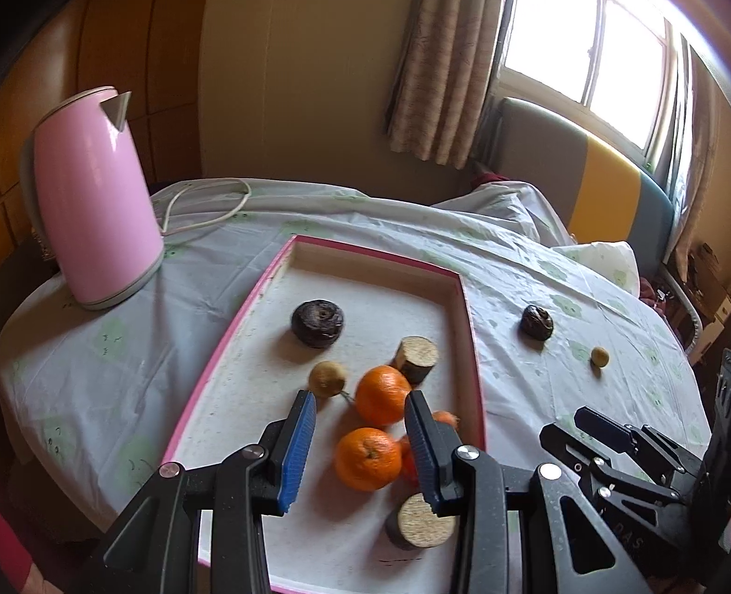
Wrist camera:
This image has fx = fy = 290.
* **closest between the point at column 115, row 277 and the point at column 555, row 238:** the point at column 115, row 277
* **measured depth of the point at column 120, row 312:** 22.5 cm
* **the point at column 214, row 399/the point at column 570, row 201 closer to camera:** the point at column 214, row 399
* **the point at column 251, row 228 depth from viewpoint:** 36.0 cm
* **the point at column 555, row 238 to the point at column 251, row 228 straight line:** 83.9 cm
* **the point at column 466, row 289 z-depth:** 33.6 cm
* **estimated 3D distance, the point at column 214, row 399 to the point at column 120, row 312:** 17.7 cm
